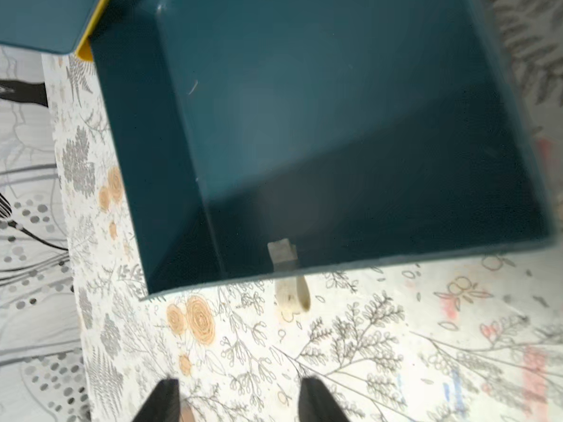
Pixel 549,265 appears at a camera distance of 4.8 inches.
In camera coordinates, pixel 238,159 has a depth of 8.1 inches.
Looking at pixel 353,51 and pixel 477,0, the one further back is pixel 353,51.
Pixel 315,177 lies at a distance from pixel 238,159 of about 2.3 inches.
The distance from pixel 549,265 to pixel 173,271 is 6.9 inches.
